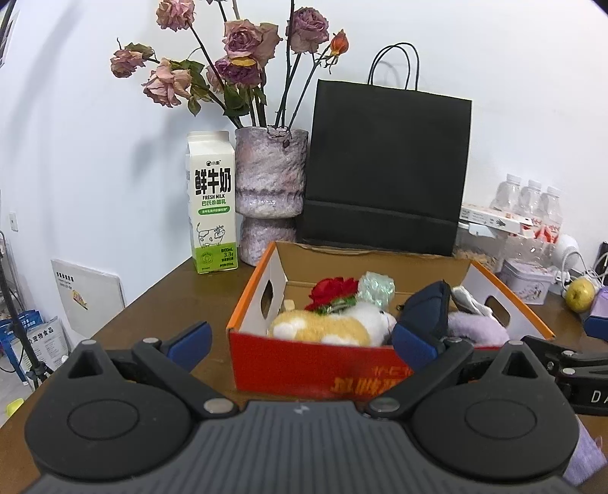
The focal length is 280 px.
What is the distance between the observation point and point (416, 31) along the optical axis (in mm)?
393

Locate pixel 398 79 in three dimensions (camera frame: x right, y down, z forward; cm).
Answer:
(18.2, -32.9, 44.0)

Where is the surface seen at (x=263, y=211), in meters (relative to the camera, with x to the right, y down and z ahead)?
(-0.061, -0.066, 0.438)

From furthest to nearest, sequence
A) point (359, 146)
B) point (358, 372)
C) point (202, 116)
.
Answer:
point (202, 116) → point (359, 146) → point (358, 372)

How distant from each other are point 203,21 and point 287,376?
0.687 m

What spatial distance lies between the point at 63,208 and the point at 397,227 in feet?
3.210

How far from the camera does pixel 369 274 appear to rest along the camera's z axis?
14.13 inches

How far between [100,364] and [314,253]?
1.178 feet

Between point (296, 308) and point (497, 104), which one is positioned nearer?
point (296, 308)

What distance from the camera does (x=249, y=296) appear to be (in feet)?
0.857

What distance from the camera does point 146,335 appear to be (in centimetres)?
28.9

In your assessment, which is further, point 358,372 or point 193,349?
point 358,372

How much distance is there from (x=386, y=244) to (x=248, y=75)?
32.6cm

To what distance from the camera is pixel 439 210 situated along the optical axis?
1.319 ft

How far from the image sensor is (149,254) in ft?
2.187

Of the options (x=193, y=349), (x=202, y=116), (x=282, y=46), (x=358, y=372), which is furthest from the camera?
(x=202, y=116)

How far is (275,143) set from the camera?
40.6 cm

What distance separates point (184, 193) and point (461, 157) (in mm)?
556

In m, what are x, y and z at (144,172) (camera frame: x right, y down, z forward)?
(-0.384, -0.197, 0.590)

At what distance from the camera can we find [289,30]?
289 millimetres

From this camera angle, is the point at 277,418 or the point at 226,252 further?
the point at 226,252

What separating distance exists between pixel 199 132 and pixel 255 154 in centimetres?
10.5

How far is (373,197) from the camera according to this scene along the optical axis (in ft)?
1.387
